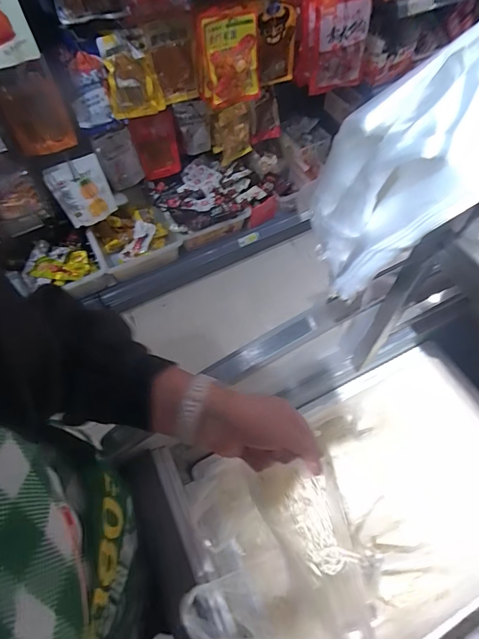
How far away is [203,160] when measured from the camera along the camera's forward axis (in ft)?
5.117

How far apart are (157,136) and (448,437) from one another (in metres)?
1.322

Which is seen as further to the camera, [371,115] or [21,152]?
[21,152]

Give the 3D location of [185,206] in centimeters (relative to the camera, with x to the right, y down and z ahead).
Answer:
(-21.3, -44.8, 147.8)

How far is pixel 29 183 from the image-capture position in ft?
3.993

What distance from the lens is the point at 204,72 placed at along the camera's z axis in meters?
1.127

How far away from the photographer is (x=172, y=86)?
1216mm

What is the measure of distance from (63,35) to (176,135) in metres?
0.468

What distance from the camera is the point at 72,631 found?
238 mm

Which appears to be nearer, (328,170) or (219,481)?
(328,170)

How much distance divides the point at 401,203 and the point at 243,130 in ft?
4.105

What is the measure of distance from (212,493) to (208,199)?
1.141m

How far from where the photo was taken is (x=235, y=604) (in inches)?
21.52

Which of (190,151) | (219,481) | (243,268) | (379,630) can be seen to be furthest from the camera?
(243,268)

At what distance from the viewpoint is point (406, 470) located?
0.880 metres

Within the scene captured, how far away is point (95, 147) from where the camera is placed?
131.7 cm

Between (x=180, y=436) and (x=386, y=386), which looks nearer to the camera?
(x=180, y=436)

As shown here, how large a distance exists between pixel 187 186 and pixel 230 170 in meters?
0.194

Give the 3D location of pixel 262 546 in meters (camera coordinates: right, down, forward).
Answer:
(0.038, 0.375, 0.658)

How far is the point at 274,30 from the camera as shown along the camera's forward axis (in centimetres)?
114.9

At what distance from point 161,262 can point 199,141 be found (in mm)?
508

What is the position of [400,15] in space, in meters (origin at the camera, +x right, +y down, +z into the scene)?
(0.478, -0.901, 1.089)

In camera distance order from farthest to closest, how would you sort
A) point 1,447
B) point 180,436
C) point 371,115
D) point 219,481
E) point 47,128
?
1. point 47,128
2. point 219,481
3. point 180,436
4. point 371,115
5. point 1,447
